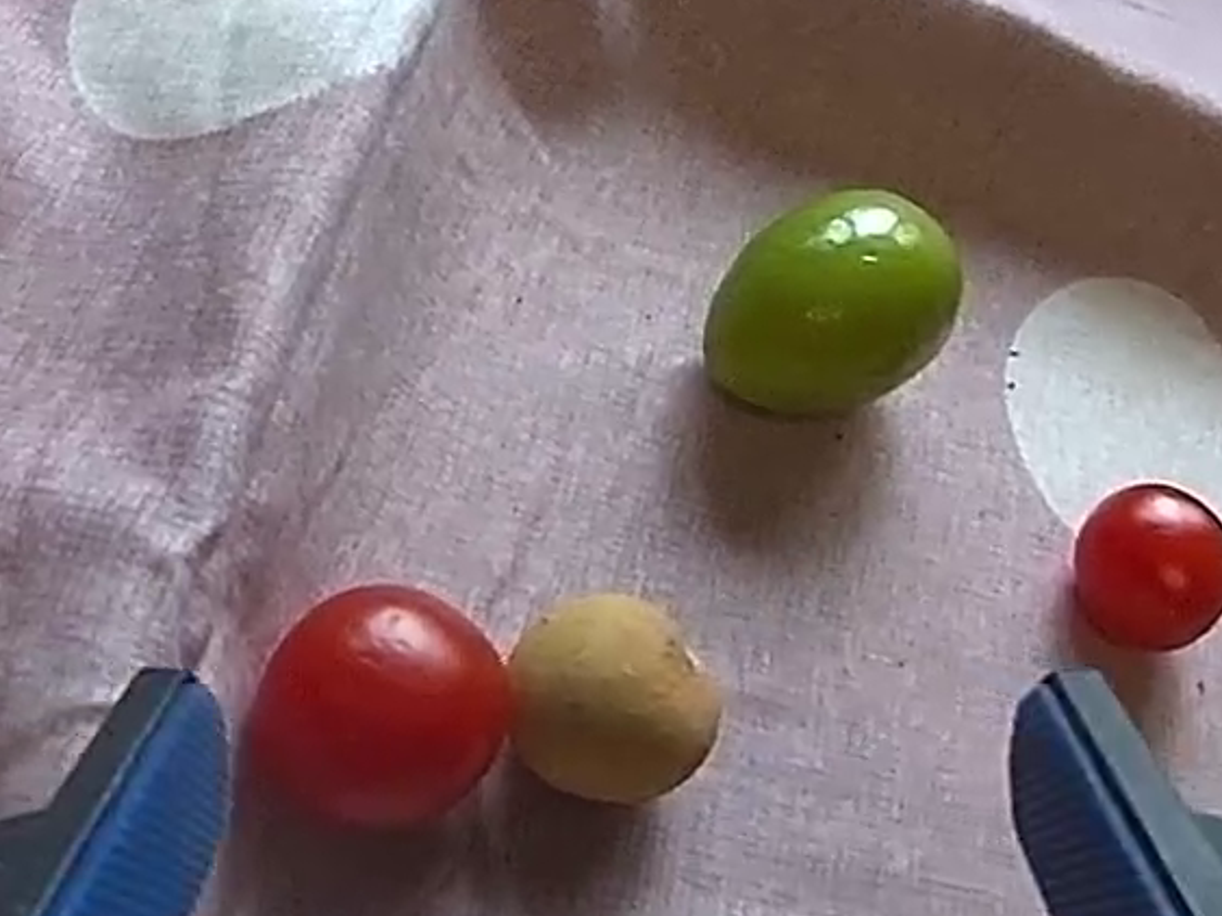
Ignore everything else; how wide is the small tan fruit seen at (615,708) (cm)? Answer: 2.5
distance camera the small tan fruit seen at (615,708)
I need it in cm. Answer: 15.3
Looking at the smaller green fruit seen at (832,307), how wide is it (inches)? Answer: 1.7
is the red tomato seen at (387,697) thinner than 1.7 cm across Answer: No.
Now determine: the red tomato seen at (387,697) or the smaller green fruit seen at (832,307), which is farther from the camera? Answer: smaller green fruit
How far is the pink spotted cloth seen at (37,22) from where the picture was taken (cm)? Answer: 19.6
